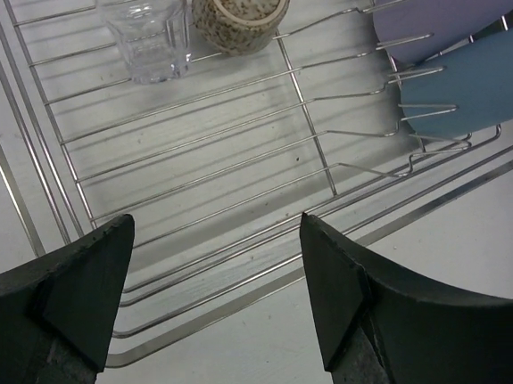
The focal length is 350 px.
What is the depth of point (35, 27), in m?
0.272
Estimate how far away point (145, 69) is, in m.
0.274
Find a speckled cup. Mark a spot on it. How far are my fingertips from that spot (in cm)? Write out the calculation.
Where the fingertips would meet: at (213, 238), depth ≈ 14.8 cm
Speckled cup: at (236, 35), depth ≈ 25.4 cm
Forward = object depth - fingertip depth = 25.4 - 14.8 = 10.6 cm
Right of the fingertips ≈ 1.1 cm
Down from the fingertips ≈ -13.1 cm
Straight-line distance = √(forward² + right² + down²) = √(10.6² + 1.1² + (-13.1)²) = 16.9 cm
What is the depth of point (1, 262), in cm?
25.7
